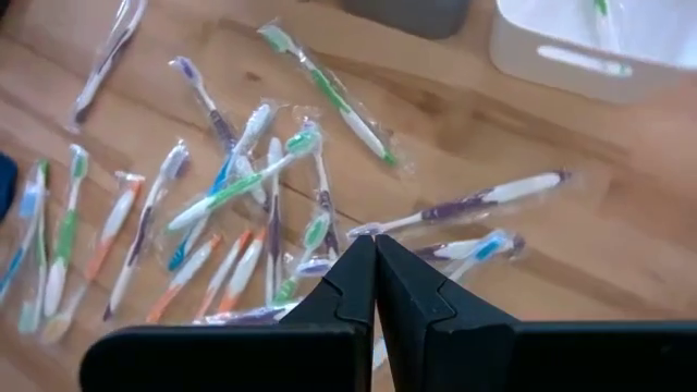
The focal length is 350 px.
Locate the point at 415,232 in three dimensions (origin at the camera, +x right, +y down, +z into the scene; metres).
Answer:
(0.058, 0.034, 0.296)

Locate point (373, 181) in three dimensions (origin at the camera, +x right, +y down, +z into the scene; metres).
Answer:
(0.023, -0.010, 0.312)

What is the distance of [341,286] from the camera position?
70mm

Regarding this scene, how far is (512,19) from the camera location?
0.737 ft

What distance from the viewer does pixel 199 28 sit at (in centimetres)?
37.5

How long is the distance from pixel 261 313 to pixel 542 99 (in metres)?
0.29

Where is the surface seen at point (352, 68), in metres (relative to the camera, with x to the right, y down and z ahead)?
(0.005, -0.116, 0.330)

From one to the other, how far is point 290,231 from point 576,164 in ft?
0.80

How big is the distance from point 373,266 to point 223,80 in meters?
0.34

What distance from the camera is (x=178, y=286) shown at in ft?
1.11

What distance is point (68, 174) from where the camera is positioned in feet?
1.28

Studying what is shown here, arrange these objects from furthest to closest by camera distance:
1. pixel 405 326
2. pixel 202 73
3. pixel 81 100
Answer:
pixel 81 100
pixel 202 73
pixel 405 326

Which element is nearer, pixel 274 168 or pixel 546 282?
pixel 546 282

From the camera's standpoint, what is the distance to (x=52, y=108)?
410mm

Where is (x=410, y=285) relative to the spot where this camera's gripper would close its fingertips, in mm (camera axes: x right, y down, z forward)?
(2, 1, -37)

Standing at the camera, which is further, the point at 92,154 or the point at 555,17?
the point at 92,154

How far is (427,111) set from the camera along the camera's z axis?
0.31m

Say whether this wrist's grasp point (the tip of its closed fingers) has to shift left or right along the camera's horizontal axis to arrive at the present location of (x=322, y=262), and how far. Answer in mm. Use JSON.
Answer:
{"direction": "left", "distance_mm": 30}

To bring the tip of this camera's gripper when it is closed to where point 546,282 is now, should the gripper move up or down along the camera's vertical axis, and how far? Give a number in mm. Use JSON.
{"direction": "down", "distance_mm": 51}

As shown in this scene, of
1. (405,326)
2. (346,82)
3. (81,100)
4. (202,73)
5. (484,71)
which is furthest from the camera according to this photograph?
(81,100)

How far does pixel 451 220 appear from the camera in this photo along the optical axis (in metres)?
0.29

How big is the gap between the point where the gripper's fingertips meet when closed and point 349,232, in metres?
0.20

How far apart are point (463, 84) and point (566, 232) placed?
0.15m

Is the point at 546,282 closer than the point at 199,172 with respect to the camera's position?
Yes

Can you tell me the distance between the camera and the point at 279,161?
0.32 metres

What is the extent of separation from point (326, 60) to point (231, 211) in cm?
17.0

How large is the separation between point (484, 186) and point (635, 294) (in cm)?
13.1
